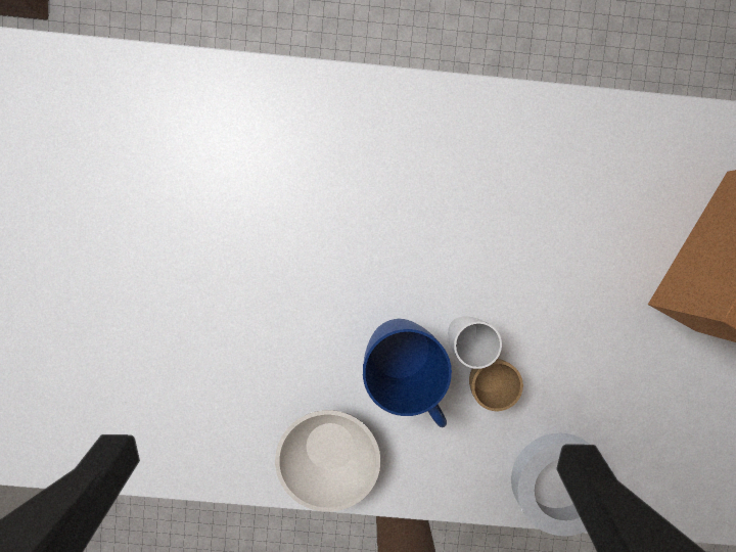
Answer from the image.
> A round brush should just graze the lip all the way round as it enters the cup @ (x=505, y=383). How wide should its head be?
Approximately 2.0 in.
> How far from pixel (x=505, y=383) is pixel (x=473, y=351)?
Approximately 2.4 in.
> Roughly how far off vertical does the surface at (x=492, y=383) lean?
Approximately 90°.
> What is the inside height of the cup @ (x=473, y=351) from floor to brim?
Approximately 2.6 in.
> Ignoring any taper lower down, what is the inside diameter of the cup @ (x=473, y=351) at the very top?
Approximately 1.8 in.
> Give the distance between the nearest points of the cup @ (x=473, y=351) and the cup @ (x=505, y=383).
Approximately 0.4 in.
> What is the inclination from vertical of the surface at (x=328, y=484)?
Approximately 41°.
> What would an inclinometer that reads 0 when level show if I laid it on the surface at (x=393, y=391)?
Approximately 85°.
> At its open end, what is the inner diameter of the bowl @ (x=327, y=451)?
Approximately 4.2 in.
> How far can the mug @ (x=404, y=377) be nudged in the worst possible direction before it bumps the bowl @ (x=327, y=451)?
Approximately 1.7 in.
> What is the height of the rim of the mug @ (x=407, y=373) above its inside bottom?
Approximately 3.6 in.
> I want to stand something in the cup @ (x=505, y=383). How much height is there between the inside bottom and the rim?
Approximately 1.4 in.
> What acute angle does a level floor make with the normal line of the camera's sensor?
Approximately 85°.
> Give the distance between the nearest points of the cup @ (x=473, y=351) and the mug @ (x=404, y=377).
Approximately 0.4 in.
